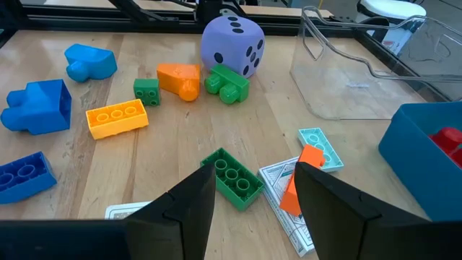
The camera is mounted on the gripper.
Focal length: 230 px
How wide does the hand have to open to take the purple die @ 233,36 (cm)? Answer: That'd be about 10.0 cm.
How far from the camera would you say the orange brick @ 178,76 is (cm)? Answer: Maybe 33.1 cm.
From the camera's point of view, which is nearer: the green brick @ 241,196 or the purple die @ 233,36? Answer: The green brick is closer to the camera.
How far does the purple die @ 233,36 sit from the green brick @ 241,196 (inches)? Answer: About 8.9 in, straight-line.
